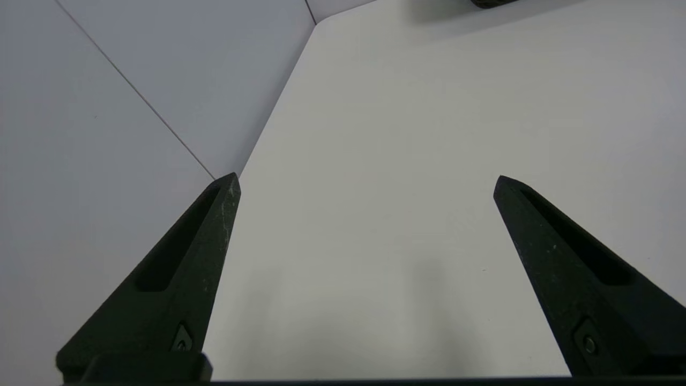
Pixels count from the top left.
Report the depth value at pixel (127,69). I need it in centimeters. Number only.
27.7

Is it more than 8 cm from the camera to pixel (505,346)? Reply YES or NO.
YES

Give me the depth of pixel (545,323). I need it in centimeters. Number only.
17.0

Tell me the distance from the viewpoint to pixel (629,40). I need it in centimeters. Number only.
28.2

